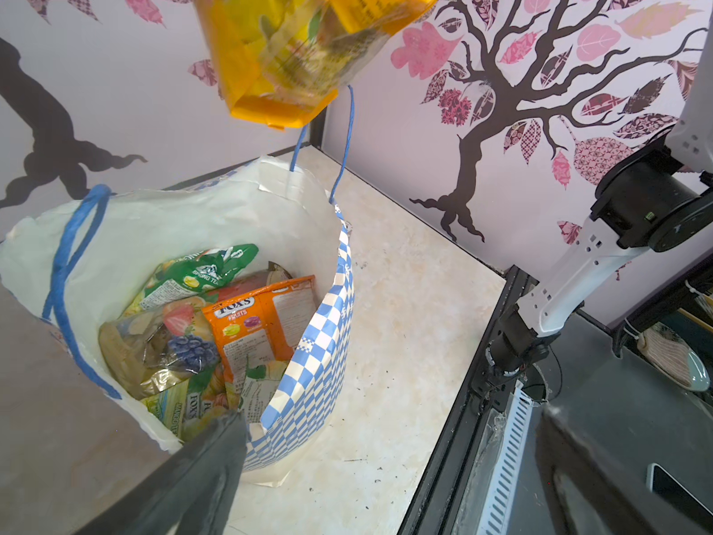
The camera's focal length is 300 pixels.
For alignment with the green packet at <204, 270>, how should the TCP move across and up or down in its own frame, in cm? left 23.1, down 9.8
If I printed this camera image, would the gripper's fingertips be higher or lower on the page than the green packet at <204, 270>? Lower
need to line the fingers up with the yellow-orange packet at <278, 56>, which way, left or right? left
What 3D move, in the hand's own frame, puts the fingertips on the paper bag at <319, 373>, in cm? left 5.5, down 10.3, forward 11.8
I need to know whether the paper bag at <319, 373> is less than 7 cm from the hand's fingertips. No
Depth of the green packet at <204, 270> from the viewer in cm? 38.1
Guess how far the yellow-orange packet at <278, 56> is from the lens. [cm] 15.7
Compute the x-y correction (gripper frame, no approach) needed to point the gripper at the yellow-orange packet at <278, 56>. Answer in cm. left 5.6, up 10.5
